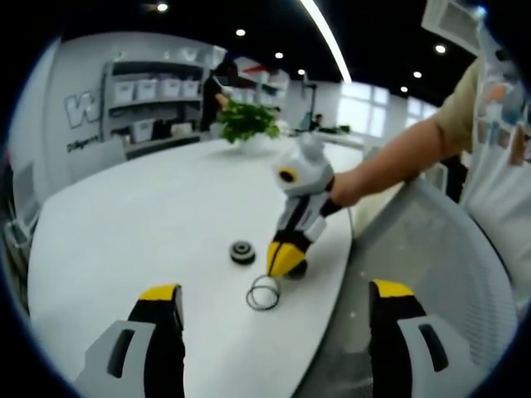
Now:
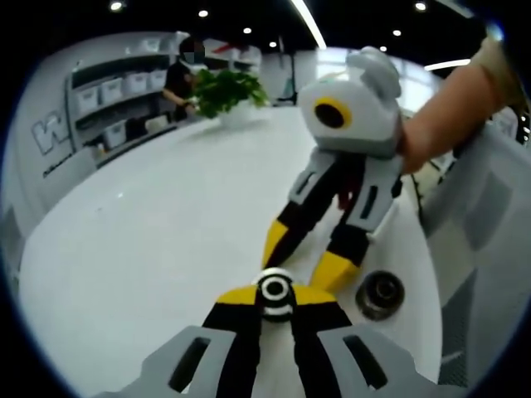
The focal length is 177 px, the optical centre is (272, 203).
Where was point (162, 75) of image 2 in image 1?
[194, 86]
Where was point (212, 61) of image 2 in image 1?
[242, 81]
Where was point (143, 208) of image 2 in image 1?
[176, 202]
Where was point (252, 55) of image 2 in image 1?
[280, 79]
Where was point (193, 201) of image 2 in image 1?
[211, 204]
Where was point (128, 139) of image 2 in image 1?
[153, 138]
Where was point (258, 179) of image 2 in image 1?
[253, 199]
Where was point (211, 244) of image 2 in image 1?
[218, 228]
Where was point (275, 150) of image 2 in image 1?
[273, 180]
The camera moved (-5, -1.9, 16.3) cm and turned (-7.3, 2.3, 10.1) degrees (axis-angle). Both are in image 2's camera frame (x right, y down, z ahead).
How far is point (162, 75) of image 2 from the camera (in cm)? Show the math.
In image 1: (194, 86)
Lens distortion: too large to triangulate
Depth ~ 137.8 cm
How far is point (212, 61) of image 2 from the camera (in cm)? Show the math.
In image 1: (242, 81)
Lens distortion: too large to triangulate
Depth ~ 218.9 cm
